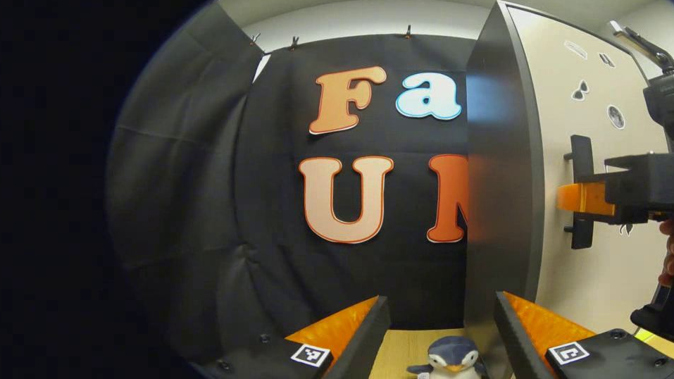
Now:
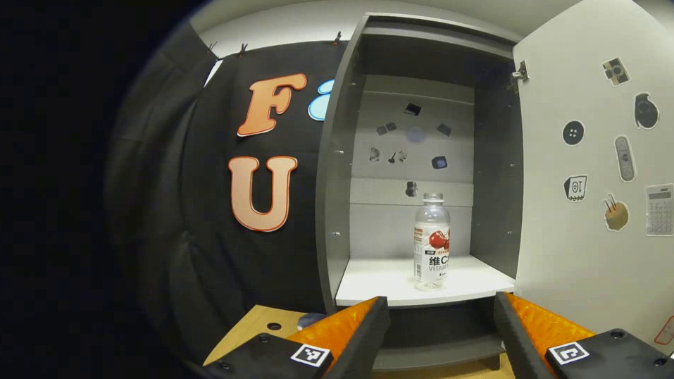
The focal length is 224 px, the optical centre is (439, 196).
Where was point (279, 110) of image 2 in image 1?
[360, 105]
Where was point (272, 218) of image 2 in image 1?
[362, 227]
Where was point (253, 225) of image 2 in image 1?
[335, 236]
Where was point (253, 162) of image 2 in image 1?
[334, 163]
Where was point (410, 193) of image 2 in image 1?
hidden
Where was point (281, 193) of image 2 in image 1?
[374, 199]
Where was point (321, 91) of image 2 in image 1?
[407, 86]
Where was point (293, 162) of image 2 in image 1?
[388, 163]
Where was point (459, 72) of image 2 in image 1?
hidden
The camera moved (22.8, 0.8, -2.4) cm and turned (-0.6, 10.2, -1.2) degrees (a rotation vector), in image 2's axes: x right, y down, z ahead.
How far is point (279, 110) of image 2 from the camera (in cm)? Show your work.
Same point in image 1: (360, 105)
Lens distortion: too large to triangulate
Depth by eye: about 63.0 cm
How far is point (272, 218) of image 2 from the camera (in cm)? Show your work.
Same point in image 1: (362, 227)
Lens distortion: too large to triangulate
Depth by eye: about 61.0 cm
